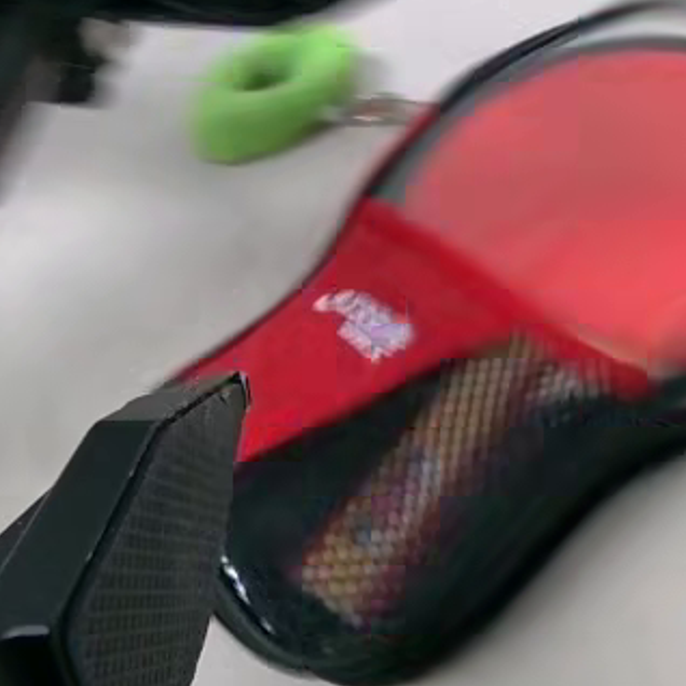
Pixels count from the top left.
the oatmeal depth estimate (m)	No oatmeal visible
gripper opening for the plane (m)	Not found
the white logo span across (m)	0.015
